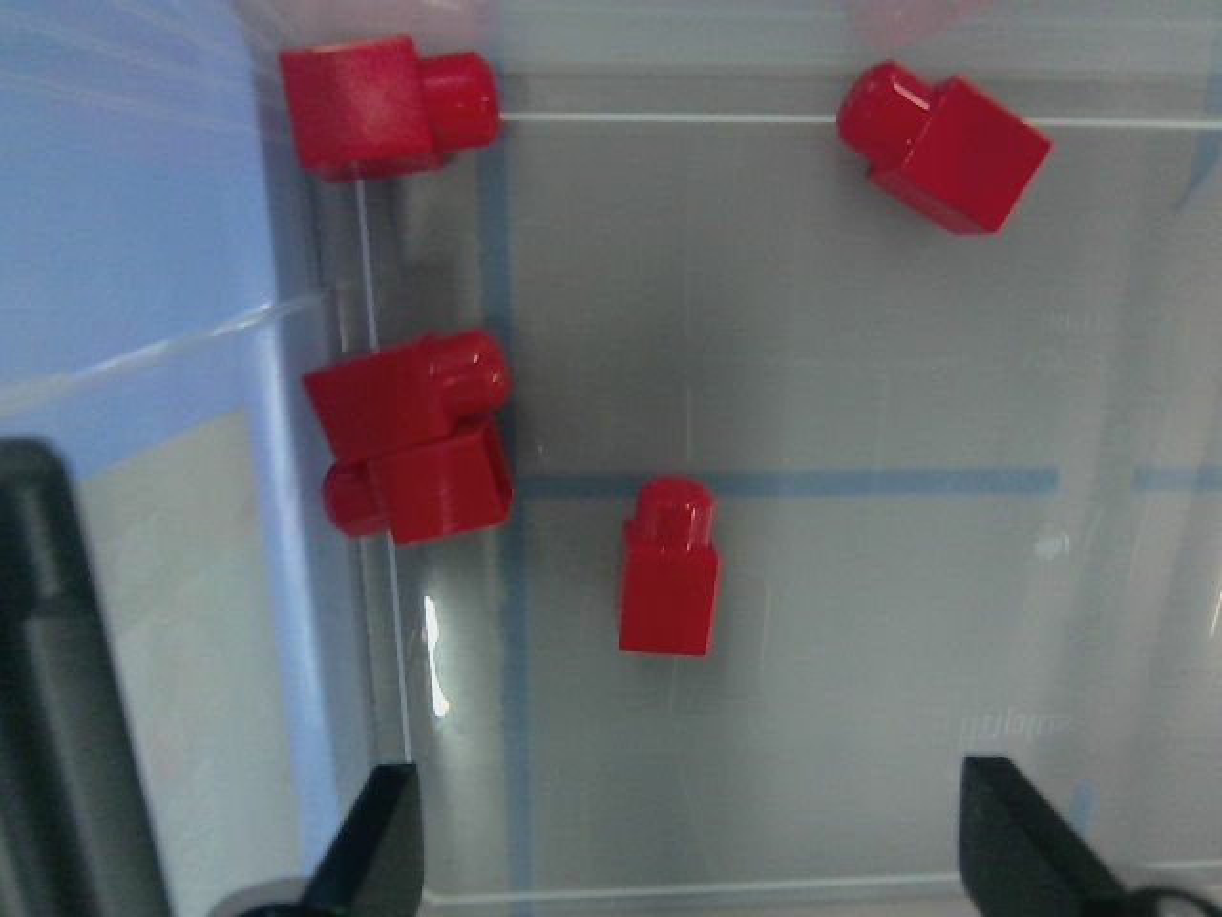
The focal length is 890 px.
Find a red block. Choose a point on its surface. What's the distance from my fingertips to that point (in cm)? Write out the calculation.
Where the fingertips would meet: pixel (684, 779), depth ≈ 16.0 cm
Red block: pixel (944, 148), depth ≈ 26.4 cm
Forward = object depth − fingertip depth = 26.4 − 16.0 = 10.4 cm
Right of the fingertips ≈ 8.5 cm
Down from the fingertips ≈ -15.1 cm
Straight-line distance = √(forward² + right² + down²) = √(10.4² + 8.5² + (-15.1)²) = 20.2 cm
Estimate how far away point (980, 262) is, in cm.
30.8
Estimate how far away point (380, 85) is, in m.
0.25
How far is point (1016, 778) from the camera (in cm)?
13.5
